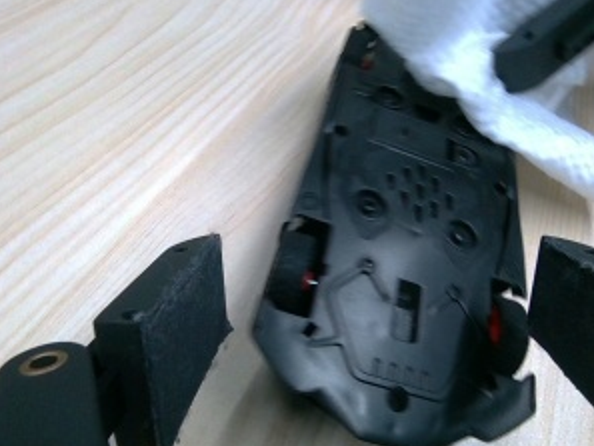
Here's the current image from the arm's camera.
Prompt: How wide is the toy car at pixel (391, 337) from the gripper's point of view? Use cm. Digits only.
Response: 5.7

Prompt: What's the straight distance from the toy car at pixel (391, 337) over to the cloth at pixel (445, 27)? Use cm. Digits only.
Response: 10.1

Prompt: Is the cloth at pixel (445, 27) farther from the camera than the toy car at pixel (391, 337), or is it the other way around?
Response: cloth

